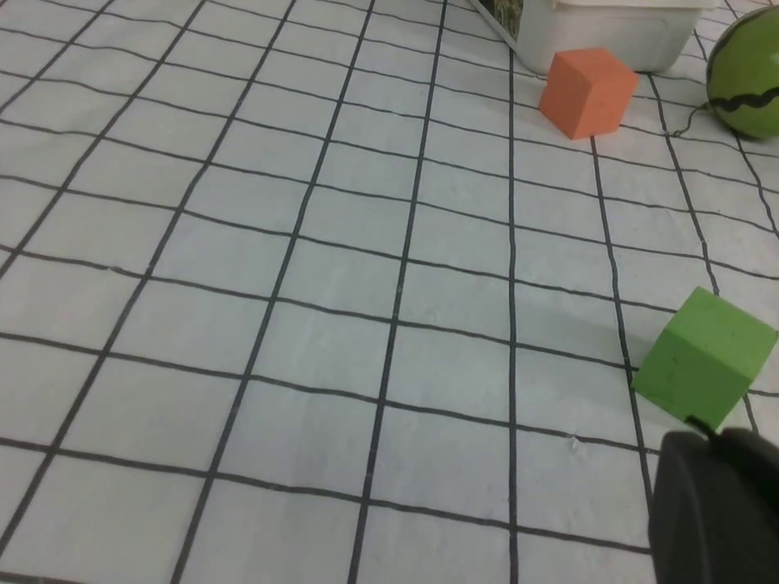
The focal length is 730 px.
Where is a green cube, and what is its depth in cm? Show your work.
Location: (712, 349)
Endpoints: (671, 414), (738, 307)
Size in the image = sqrt((738 - 671)^2 + (414 - 307)^2) = 126 px
Actual size ≈ 4.8 cm
Depth = focal length * actual size / size in the image = 730 * 4.8 / 126 = 27.8 cm
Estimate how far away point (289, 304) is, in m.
0.289
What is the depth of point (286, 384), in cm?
26.2
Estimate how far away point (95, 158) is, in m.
0.328
